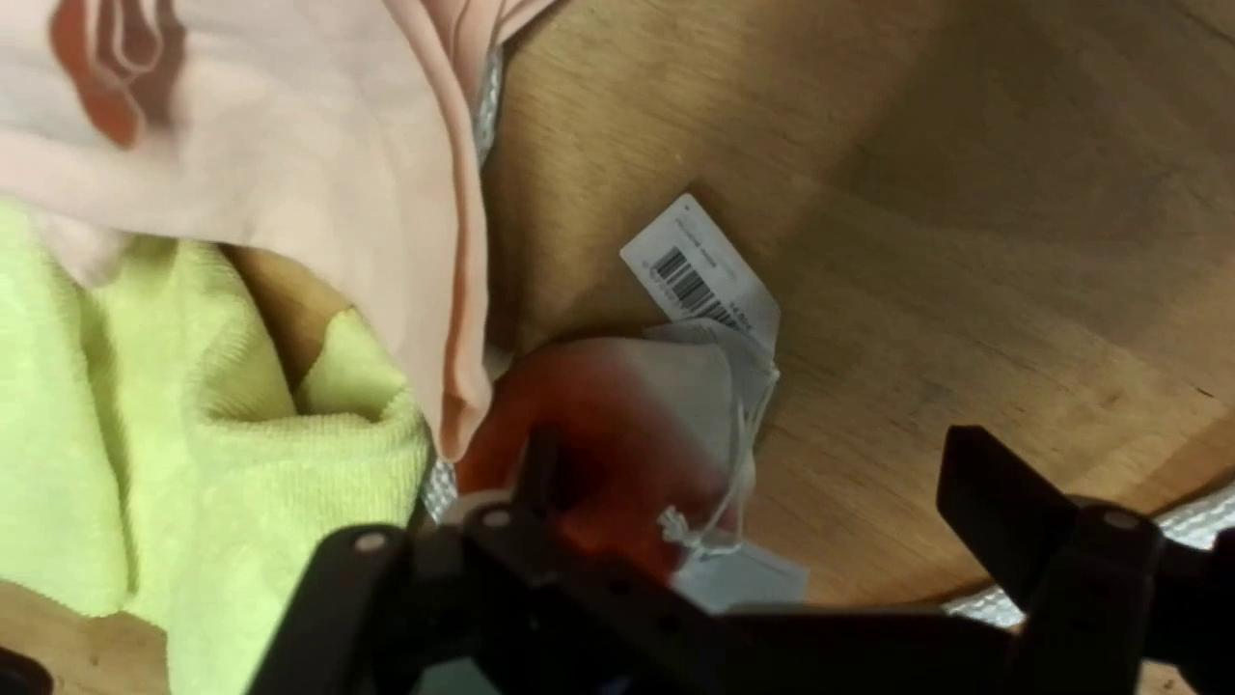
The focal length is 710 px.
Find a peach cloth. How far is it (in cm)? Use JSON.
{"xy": [246, 124], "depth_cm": 16.5}
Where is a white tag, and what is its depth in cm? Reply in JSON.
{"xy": [692, 271], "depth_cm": 19.9}
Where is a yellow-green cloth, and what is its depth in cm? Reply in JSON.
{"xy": [126, 394], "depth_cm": 22.0}
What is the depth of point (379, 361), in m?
0.208
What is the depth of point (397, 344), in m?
0.192
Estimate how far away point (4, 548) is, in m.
0.232
